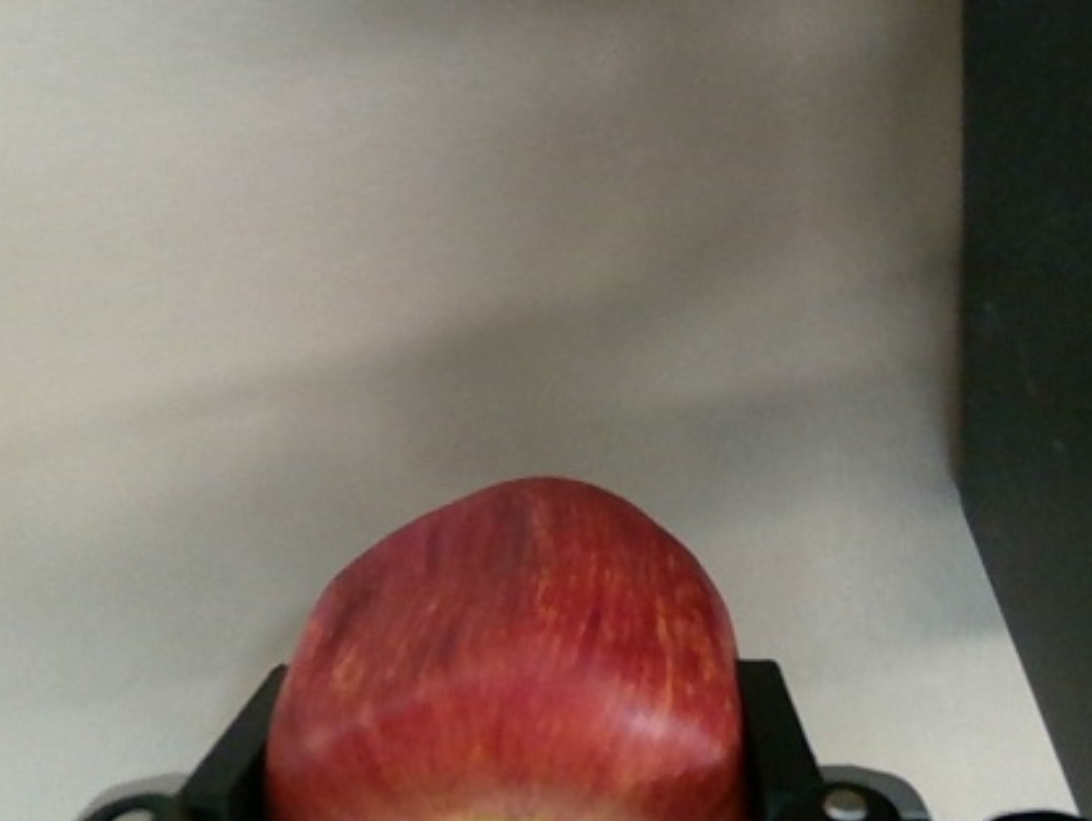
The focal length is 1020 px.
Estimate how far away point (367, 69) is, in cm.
18.6
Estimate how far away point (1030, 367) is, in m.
0.17
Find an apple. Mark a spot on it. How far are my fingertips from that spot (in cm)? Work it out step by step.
Where the fingertips would meet: at (527, 708), depth ≈ 16.4 cm
Apple: at (505, 759), depth ≈ 11.6 cm
Forward = object depth - fingertip depth = 11.6 - 16.4 = -4.8 cm
Right of the fingertips ≈ 0.0 cm
Down from the fingertips ≈ -1.2 cm
Distance = sqrt(forward^2 + right^2 + down^2) = sqrt((-4.8)^2 + 0.0^2 + (-1.2)^2) = 4.9 cm
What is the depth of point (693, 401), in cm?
22.4
